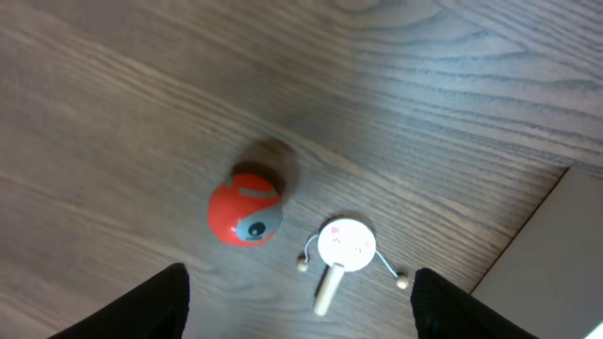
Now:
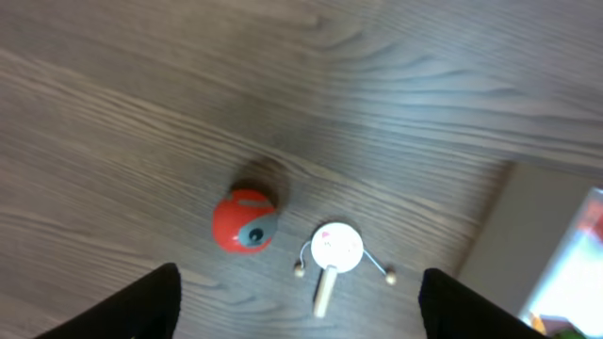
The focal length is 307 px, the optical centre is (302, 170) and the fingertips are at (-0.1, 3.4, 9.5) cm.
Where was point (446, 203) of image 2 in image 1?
[477, 209]
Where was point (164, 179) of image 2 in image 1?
[158, 153]
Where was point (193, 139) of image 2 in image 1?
[193, 111]
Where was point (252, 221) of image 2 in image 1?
[253, 213]
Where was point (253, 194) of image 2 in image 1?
[257, 181]
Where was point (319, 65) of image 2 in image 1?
[347, 32]
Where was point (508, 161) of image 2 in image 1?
[561, 168]
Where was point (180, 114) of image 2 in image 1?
[179, 80]
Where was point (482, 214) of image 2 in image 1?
[518, 224]
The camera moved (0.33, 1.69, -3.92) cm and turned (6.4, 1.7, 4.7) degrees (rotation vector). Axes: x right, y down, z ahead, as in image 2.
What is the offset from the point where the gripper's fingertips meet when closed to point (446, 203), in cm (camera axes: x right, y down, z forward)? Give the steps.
Match in image 1: (477, 209)
Lens distortion: small
With the camera's turn undone = (477, 209) rotated by (-6.4, -1.7, -4.7) degrees = (472, 229)
Parallax in x = 472 - 446 = 26 px
Pixels from centre = 472 - 302 = 170 px
Depth = (focal length * move right - pixels from centre * move ahead) / parallax = (307 * 0.33 - 170 * (-3.92)) / 26 = (101.31 - (-666.4)) / 26 = 767.71 / 26 = 29.5 cm
Right of the camera = (x - centre x) * depth / focal length = (446 - 302) * 29.5 / 307 = 13.8 cm
Down from the camera = (y - centre y) * depth / focal length = (203 - 170) * 29.5 / 307 = 3.2 cm
Offset = (right, down, depth) - fingertips = (13.8, 3.2, 29.5) - (-0.1, 3.4, 9.5) = (13.9, -0.2, 20.0) cm
Between the fingers? no
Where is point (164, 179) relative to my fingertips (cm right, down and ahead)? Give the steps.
Match in image 1: (158, 153)
Lens distortion: small
With the camera's turn undone = (158, 153) rotated by (-6.4, -1.7, -4.7) degrees = (147, 200)
Parallax in y = 200 - 179 = 21 px
Pixels from centre = 200 - 170 = 30 px
Depth = (focal length * move down - pixels from centre * move ahead) / parallax = (307 * 1.69 - 30 * (-3.92)) / 21 = (518.83 - (-117.6)) / 21 = 636.43 / 21 = 30.3 cm
Right of the camera ≈ -13.8 cm
Down from the camera ≈ 0.8 cm
Offset = (right, down, depth) - fingertips = (-13.8, 0.8, 30.3) - (-0.1, 3.4, 9.5) = (-13.7, -2.6, 20.8) cm
Between the fingers? no
